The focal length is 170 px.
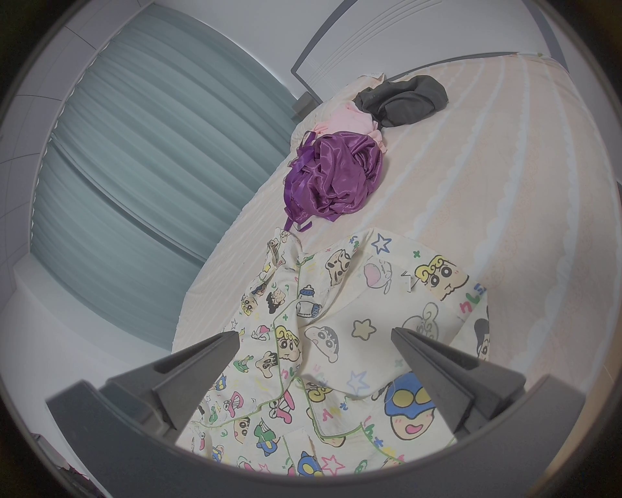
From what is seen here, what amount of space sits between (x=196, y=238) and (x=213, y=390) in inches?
56.96

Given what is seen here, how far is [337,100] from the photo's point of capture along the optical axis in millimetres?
608

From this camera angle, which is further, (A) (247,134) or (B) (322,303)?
(A) (247,134)

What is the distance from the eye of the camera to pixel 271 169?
54.58 inches

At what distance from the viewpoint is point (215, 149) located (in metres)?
1.140

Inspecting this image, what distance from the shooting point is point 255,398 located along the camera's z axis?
185 mm

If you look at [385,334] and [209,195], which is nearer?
[385,334]

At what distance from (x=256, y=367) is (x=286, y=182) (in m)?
0.371

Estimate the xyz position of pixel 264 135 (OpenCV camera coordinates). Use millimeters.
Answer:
(-405, -1009, 1286)

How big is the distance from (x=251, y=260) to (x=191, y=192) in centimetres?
122.4

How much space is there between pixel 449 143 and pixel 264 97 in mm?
1672

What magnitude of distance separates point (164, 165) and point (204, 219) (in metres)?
0.590

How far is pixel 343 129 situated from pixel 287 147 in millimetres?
1361

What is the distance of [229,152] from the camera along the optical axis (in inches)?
47.07

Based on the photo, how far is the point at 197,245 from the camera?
1.384 m

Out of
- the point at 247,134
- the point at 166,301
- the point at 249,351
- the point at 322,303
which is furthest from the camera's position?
the point at 166,301

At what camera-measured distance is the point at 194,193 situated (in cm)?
121.4

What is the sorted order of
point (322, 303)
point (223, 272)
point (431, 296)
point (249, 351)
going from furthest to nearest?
point (223, 272) → point (249, 351) → point (322, 303) → point (431, 296)

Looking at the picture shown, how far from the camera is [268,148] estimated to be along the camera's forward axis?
1303 mm

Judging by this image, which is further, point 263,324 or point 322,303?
point 263,324

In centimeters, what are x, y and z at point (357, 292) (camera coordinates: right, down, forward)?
(5.4, 5.0, 18.6)

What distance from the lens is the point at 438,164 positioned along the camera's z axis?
187mm

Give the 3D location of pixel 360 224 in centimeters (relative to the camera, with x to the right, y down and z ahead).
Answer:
(7.5, -3.7, 24.2)
